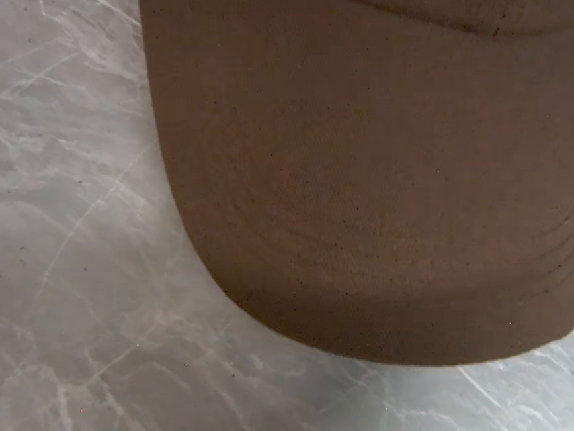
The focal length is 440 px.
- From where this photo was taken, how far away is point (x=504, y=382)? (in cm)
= 14.0
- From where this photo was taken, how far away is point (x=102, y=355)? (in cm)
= 14.5
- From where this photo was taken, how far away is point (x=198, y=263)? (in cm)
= 15.1
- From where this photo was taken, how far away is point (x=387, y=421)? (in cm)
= 13.8
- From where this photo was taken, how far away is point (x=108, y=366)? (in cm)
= 14.4
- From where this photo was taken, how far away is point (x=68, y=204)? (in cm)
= 15.5
